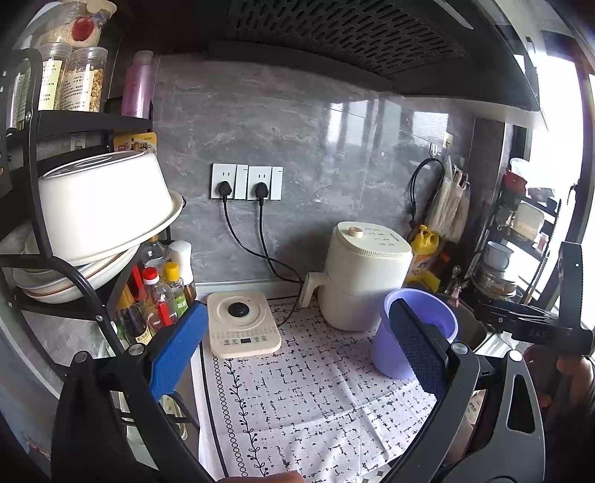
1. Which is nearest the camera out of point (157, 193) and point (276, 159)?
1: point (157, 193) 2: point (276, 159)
1
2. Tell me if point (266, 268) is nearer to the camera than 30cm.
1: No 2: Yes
1
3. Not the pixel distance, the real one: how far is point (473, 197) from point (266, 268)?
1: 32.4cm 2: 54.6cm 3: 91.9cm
3
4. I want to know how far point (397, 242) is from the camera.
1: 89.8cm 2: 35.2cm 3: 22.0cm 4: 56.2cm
4
